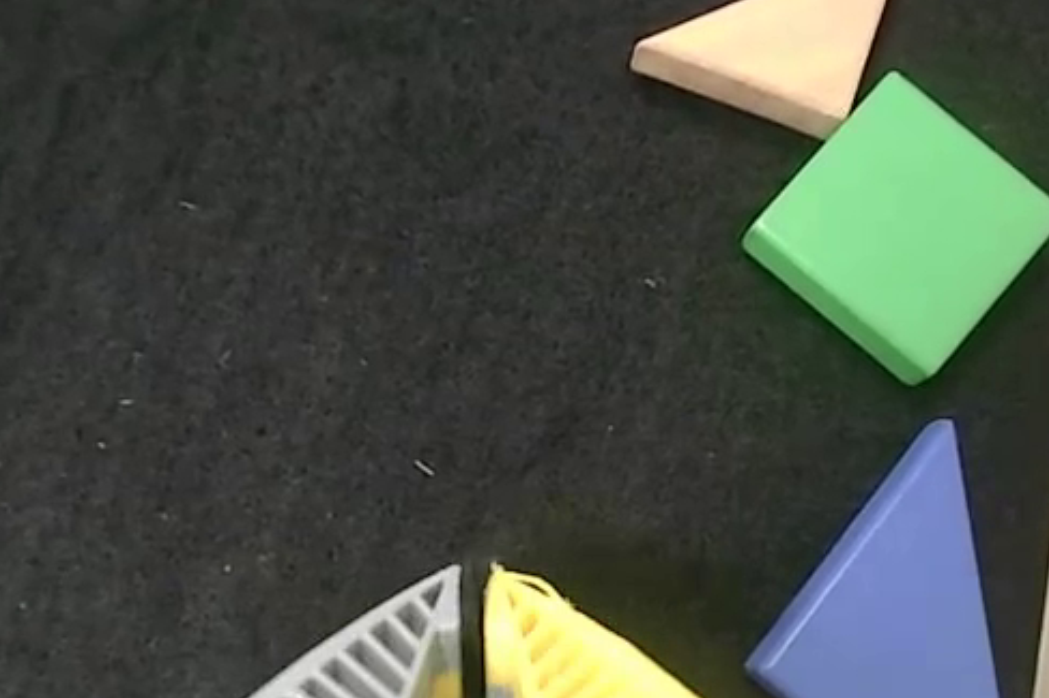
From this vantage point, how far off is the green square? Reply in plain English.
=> That's 14.5 cm.
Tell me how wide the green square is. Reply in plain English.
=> I'd put it at 3.4 cm.
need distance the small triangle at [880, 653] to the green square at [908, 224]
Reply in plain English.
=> Straight line: 6.3 cm.
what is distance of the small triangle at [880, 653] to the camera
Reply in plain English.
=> I'd say 13.5 cm.
